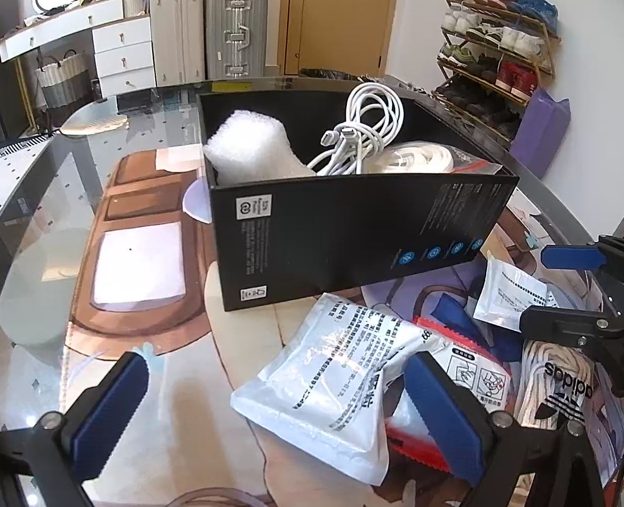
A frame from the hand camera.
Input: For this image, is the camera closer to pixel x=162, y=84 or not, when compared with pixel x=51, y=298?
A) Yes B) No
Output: B
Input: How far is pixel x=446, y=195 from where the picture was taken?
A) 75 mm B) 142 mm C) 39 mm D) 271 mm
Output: B
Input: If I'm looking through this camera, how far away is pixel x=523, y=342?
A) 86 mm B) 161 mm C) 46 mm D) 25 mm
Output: B
